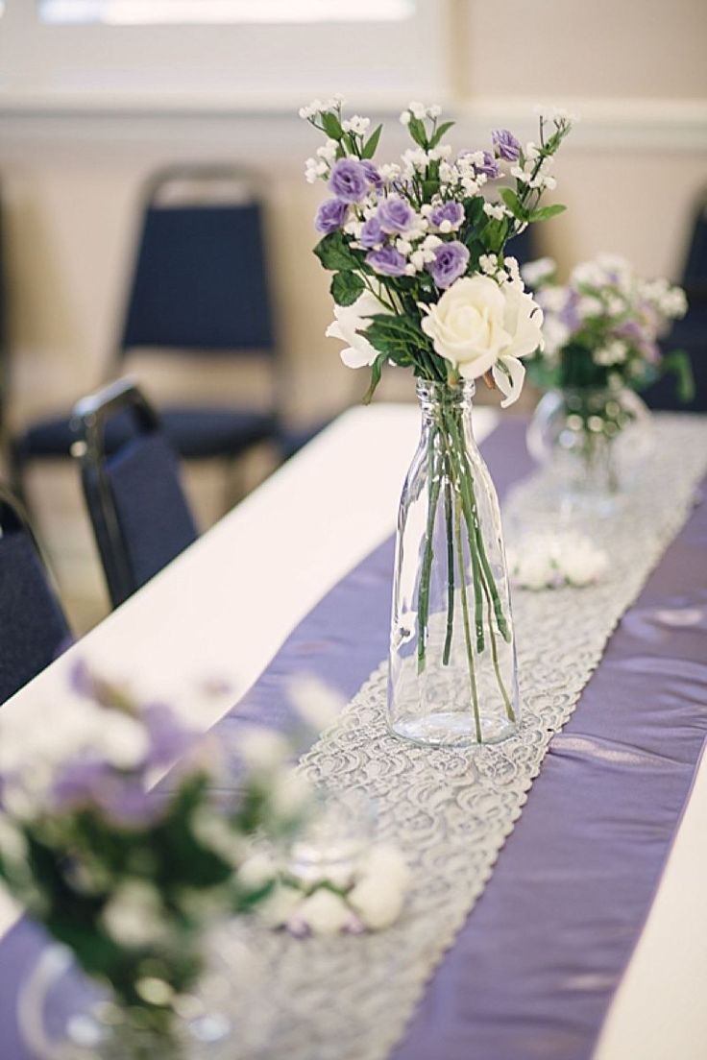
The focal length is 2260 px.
- How long does the chair seat cushion at (176, 427) measure from end to end (metres)?
- 0.39 metres
- Check whether the clear glass bottle vase at (451, 590) measures more than 0.05 metres from side to side.
- yes
- Before I go further, how long is the clear glass bottle vase at (451, 590) (metres)?
- 0.29 metres
- What does the second glass vase with flowers at (449, 343) measure lengthwise (metres)?
- 0.50 metres
